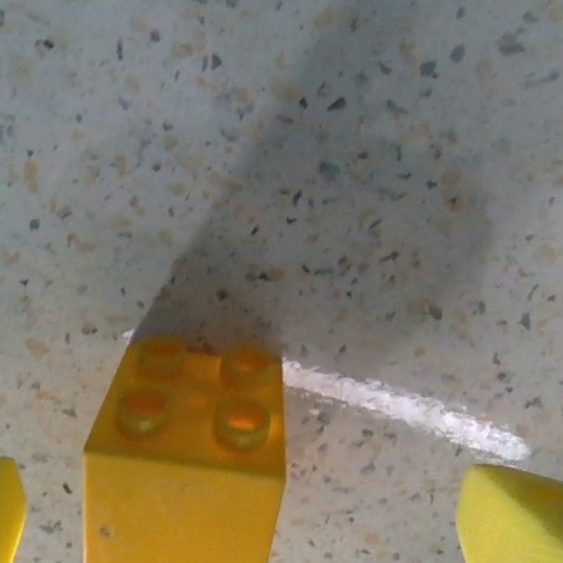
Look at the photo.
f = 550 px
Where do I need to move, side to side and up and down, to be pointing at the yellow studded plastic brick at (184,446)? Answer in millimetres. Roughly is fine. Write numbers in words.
eight millimetres to the left; eleven millimetres up
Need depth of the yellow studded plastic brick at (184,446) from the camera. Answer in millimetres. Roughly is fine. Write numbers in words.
eighty-seven millimetres
